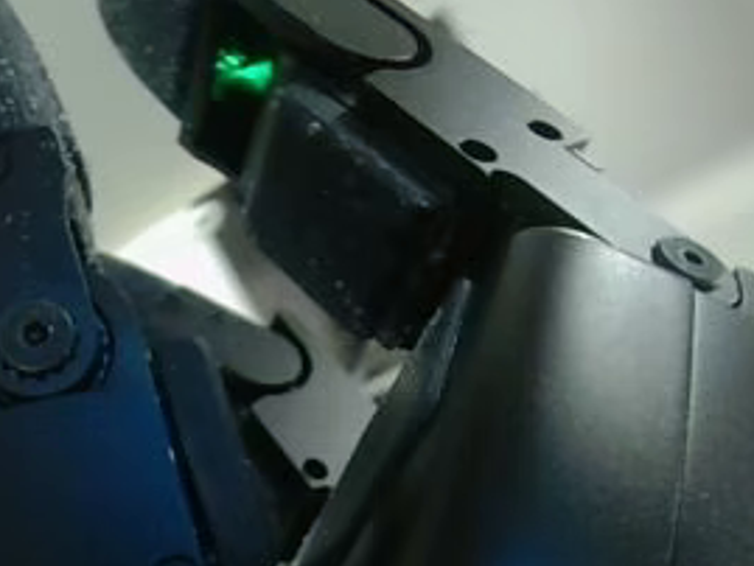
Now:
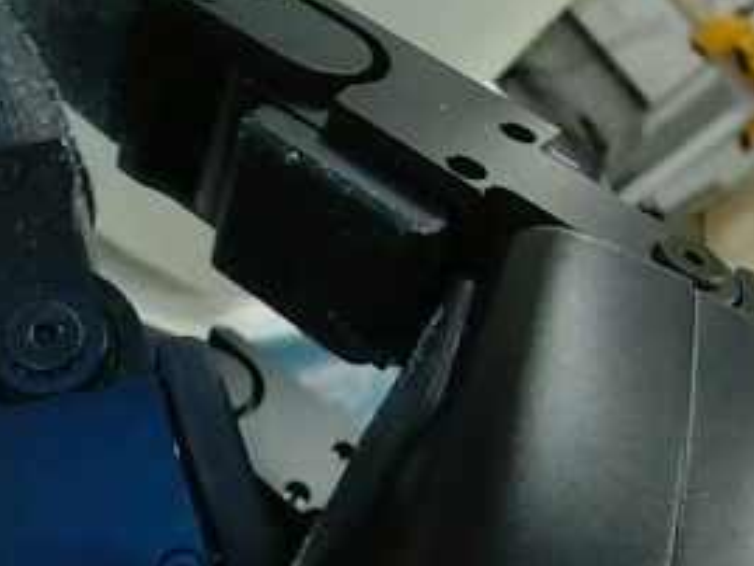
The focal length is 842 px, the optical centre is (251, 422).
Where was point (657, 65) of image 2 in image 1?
hidden
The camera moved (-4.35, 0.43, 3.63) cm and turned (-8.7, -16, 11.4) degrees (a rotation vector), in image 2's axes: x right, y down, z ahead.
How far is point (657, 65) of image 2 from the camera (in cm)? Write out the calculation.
Same point in image 1: hidden, so can't triangulate
Depth by eye ~ 362.2 cm
